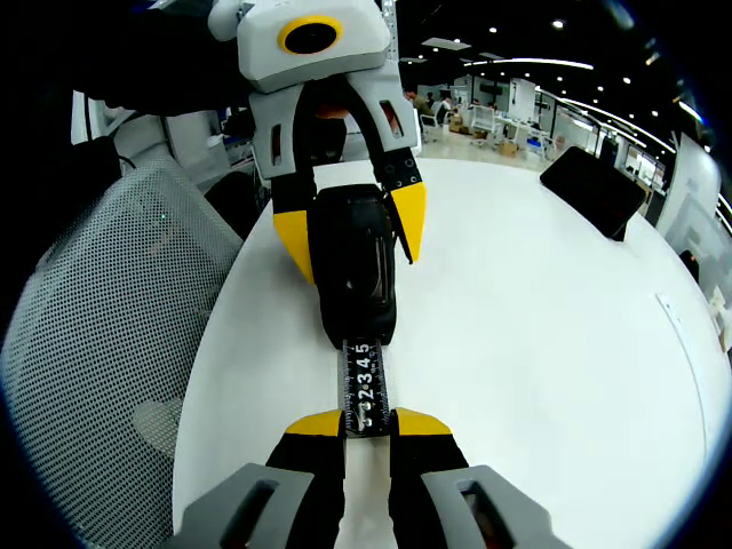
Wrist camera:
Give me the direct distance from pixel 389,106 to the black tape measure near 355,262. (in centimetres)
Approximately 9 centimetres
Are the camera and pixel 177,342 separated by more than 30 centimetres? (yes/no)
No
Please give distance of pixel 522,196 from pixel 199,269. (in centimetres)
Approximately 47 centimetres
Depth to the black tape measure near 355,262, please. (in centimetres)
Approximately 13 centimetres
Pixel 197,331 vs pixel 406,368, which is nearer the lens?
Pixel 406,368
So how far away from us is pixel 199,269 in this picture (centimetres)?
Approximately 23 centimetres
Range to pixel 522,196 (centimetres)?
Approximately 31 centimetres
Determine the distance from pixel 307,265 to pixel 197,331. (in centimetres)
Approximately 17 centimetres
